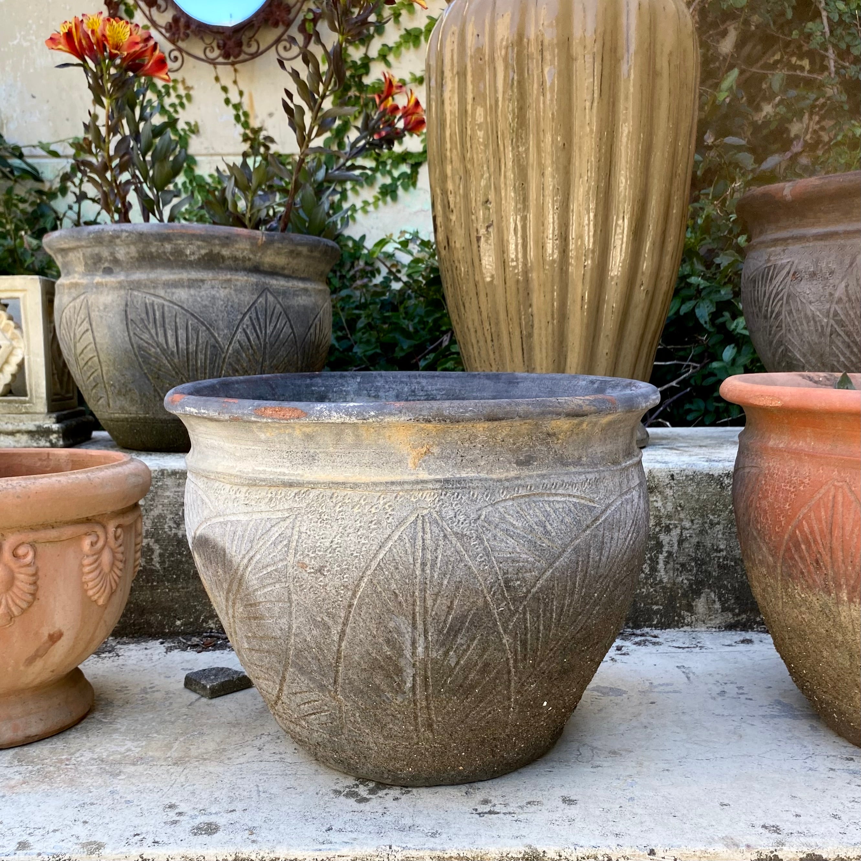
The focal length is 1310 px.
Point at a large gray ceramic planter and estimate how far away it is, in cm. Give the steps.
Location: (417, 555)
Opposite edges: (186, 514), (630, 593)
Apparent size = sqrt((630 - 186)^2 + (593 - 514)^2) = 451 px
Actual size ≈ 42.6 cm
Distance from the camera = focal length * actual size / apparent size = 1310 * 42.6 / 451 = 123.7 cm
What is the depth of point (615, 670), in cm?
161.4
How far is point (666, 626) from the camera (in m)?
1.74
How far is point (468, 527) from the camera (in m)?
1.20
